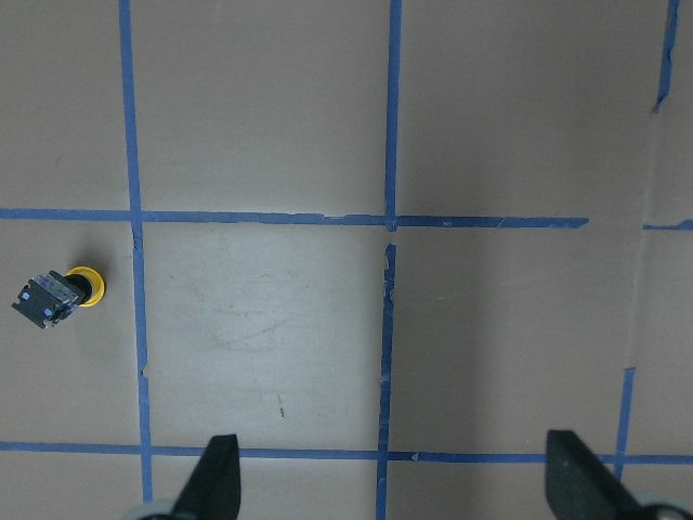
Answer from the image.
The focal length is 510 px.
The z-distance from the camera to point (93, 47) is 17.2 inches.
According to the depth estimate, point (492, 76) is 17.4 inches from the camera.
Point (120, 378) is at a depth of 19.4 inches.
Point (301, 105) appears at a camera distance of 17.6 inches.
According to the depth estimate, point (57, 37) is 17.1 inches from the camera.
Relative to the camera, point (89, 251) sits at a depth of 18.5 inches.
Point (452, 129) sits 17.8 inches from the camera.
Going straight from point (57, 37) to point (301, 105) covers 8.5 inches.
